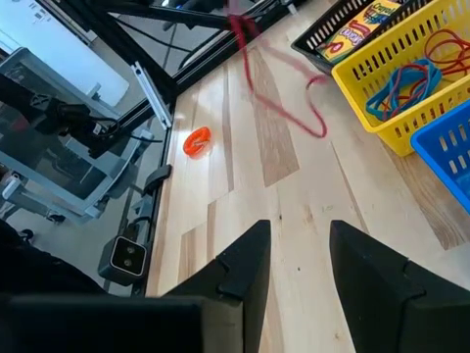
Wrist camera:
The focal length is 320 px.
**Question:** Which direction, right or left, gets the yellow basket at (446, 59) over to the crayon box at (363, 23)?
**Answer:** Left

**Question:** Would the gripper's fingertips stop short of the yellow basket at (446, 59) on a forward move of 0.5 metres? Answer yes or no.
**Answer:** No

